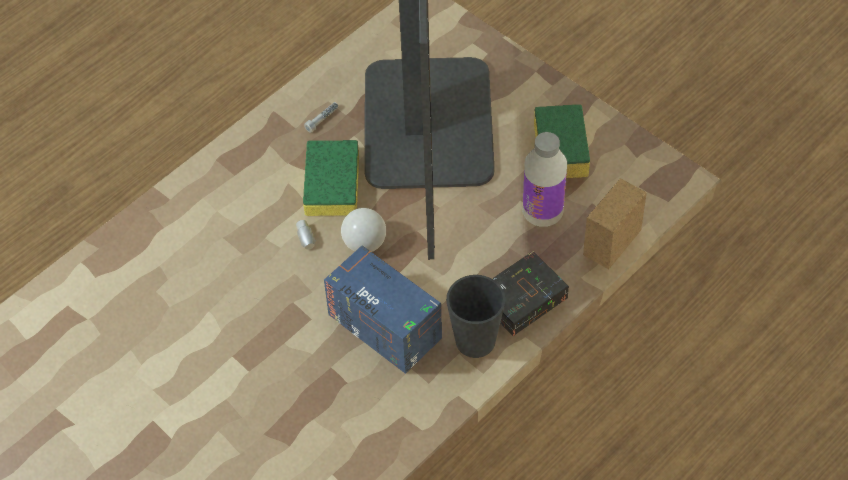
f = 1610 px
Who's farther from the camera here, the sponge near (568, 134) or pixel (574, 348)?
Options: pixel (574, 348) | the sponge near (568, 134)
pixel (574, 348)
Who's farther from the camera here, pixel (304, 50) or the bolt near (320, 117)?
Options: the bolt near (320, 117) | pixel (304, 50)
pixel (304, 50)
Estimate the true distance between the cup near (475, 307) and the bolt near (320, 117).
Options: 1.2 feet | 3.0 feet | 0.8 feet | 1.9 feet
1.2 feet
